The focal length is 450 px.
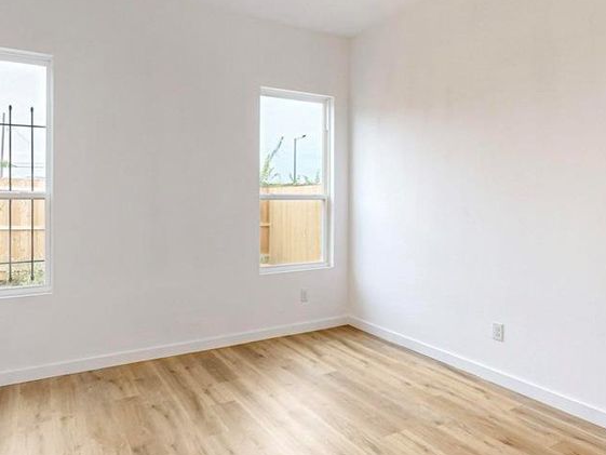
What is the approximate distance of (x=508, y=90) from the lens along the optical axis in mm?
3104

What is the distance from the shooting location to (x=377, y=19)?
396 cm

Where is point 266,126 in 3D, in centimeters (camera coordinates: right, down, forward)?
(-35, -93, 404)

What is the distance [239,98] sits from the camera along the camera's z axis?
3762mm

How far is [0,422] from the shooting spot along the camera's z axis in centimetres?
245

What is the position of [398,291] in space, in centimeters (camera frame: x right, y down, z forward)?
(81, 54, 404)

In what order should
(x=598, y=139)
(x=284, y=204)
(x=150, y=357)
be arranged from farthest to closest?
(x=284, y=204)
(x=150, y=357)
(x=598, y=139)

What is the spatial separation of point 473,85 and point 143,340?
10.3ft

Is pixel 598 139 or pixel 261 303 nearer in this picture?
pixel 598 139

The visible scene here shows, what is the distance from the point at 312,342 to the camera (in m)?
4.04

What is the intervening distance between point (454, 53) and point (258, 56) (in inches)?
62.8

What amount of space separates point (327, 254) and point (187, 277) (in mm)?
1495

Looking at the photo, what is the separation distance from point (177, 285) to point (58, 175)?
123cm

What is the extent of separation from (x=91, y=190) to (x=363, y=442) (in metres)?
2.41

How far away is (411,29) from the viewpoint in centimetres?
375

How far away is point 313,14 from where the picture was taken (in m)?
3.79

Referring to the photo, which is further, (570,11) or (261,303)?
(261,303)

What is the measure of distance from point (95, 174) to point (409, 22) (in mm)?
2832

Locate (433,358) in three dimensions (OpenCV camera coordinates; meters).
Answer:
(1.01, 1.02, 3.72)

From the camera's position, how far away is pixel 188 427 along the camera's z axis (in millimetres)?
2513

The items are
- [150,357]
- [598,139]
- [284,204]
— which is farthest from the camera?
[284,204]

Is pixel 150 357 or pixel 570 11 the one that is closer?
pixel 570 11

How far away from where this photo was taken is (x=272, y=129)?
161 inches
